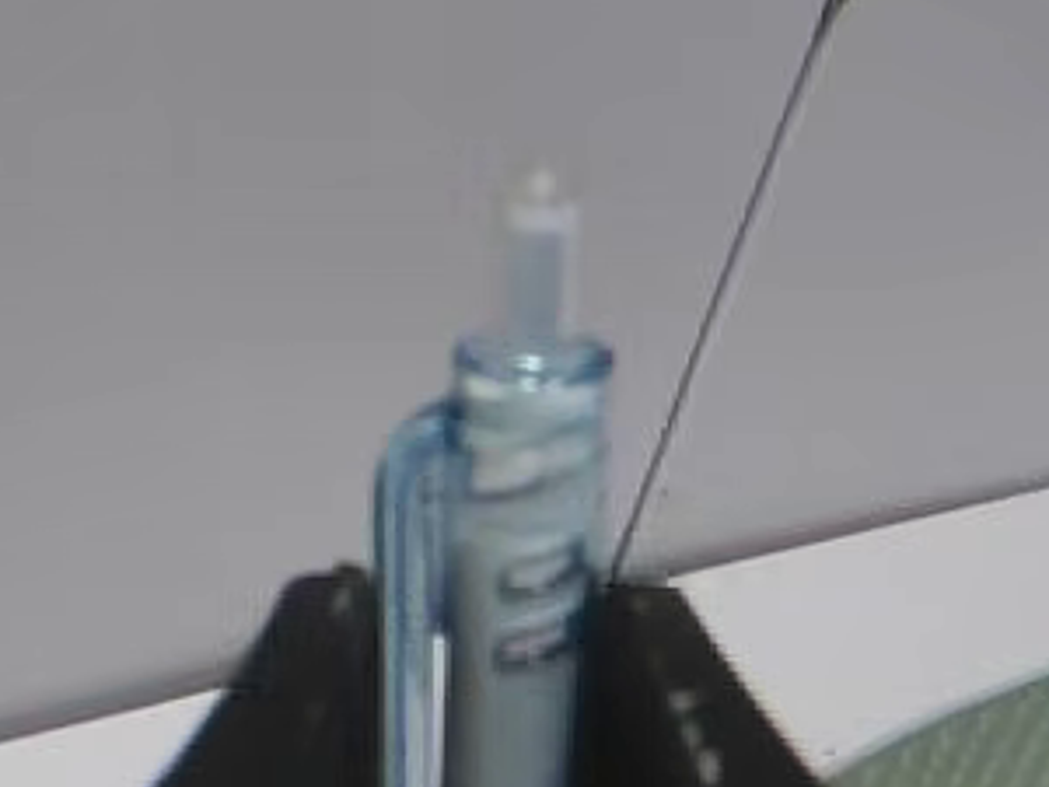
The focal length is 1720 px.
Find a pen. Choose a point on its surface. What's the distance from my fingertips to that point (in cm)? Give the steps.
Where the fingertips would meet: at (486, 750), depth ≈ 12.0 cm
Pen: at (494, 473), depth ≈ 10.7 cm
Ahead = object depth − fingertip depth = 10.7 − 12.0 = -1.3 cm
Right of the fingertips ≈ 0.0 cm
Down from the fingertips ≈ -2.1 cm
Total distance = √(ahead² + right² + down²) = √((-1.3)² + 0.0² + (-2.1)²) = 2.5 cm
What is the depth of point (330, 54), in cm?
31.0
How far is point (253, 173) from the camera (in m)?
0.318
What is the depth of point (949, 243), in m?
0.432
